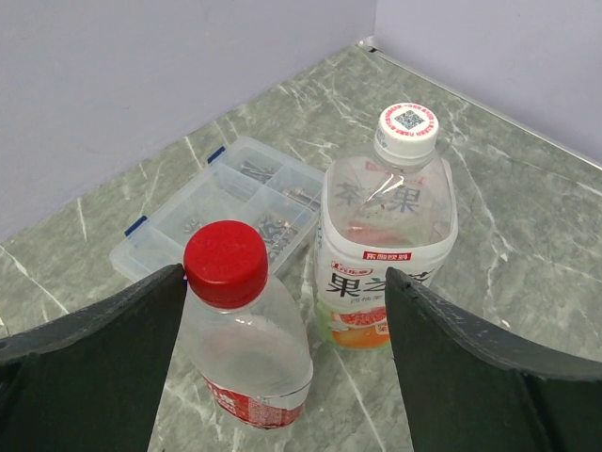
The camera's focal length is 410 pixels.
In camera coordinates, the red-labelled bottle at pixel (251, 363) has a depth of 19.2 cm.
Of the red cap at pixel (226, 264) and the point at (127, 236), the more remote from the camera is the point at (127, 236).
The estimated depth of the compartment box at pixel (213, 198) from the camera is 42.1 cm.
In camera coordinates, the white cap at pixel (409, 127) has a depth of 19.7 cm.
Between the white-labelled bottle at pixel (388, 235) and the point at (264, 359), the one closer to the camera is the point at (264, 359).
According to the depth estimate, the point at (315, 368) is 35.1 cm from the camera.
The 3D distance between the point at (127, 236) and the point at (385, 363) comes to 26.5 cm.
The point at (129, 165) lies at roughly 49.7 cm from the camera.
